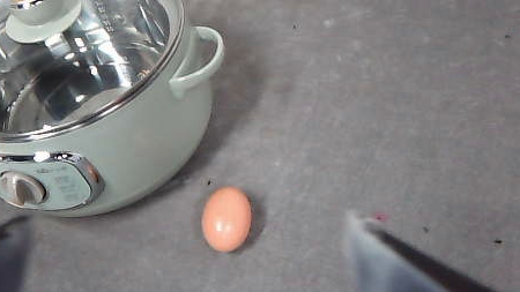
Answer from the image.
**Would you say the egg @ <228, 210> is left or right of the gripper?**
Hmm, right.

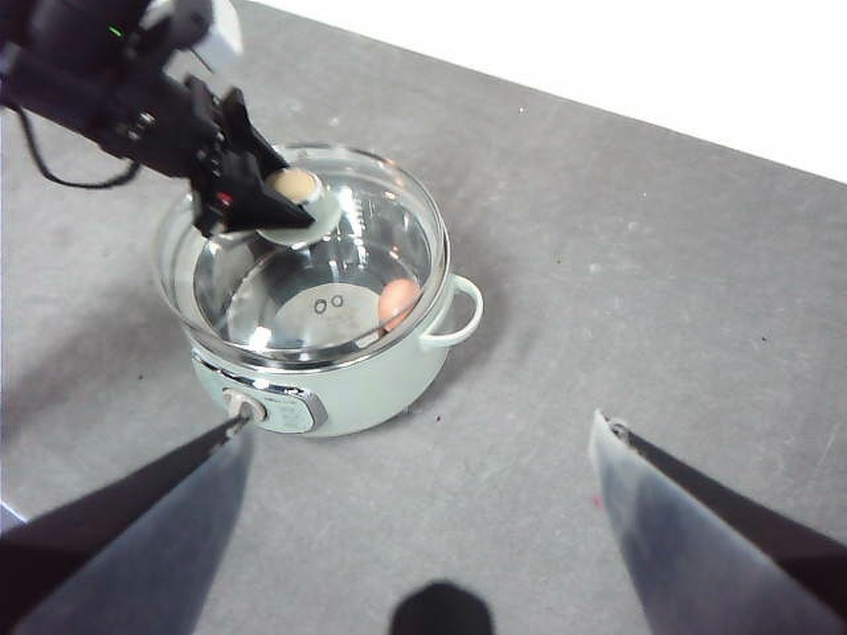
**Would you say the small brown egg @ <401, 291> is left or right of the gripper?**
Hmm, left.

